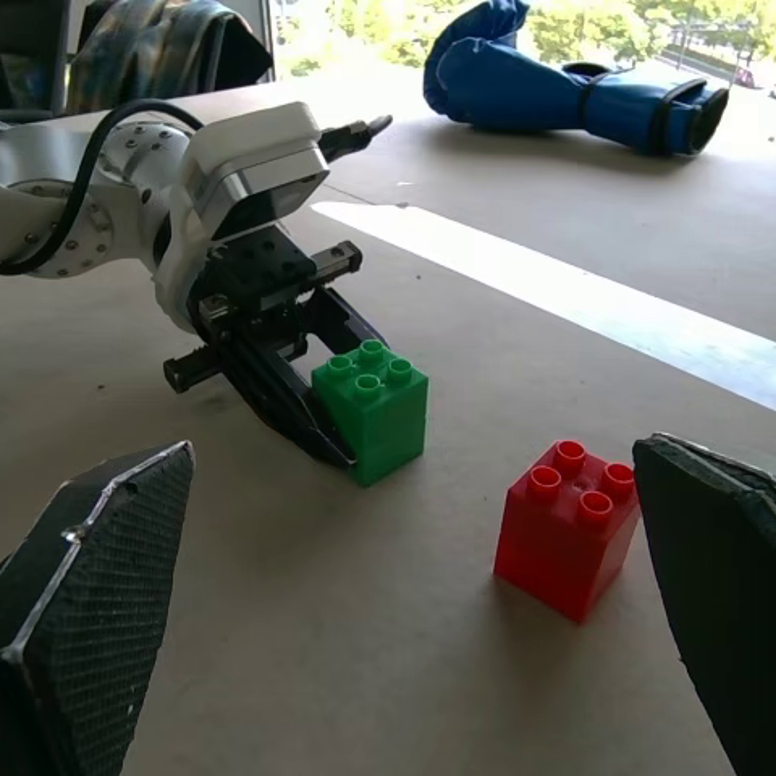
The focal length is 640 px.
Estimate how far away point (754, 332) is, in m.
0.31
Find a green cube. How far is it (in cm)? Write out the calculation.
Position in the image: (372, 392)
Edges: (355, 351), (406, 461)
Span in the image = sqrt((406 - 355)^2 + (461 - 351)^2) = 121 px
True span ≈ 4.5 cm
Distance from the camera = focal length * true span / span in the image = 640 * 4.5 / 121 = 23.8 cm
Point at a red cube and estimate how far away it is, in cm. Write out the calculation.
Position in the image: (573, 508)
Edges: (527, 593), (604, 462)
Span in the image = sqrt((604 - 527)^2 + (593 - 462)^2) = 152 px
True span ≈ 4.6 cm
Distance from the camera = focal length * true span / span in the image = 640 * 4.6 / 152 = 19.4 cm
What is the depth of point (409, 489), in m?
0.23
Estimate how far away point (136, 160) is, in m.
0.28
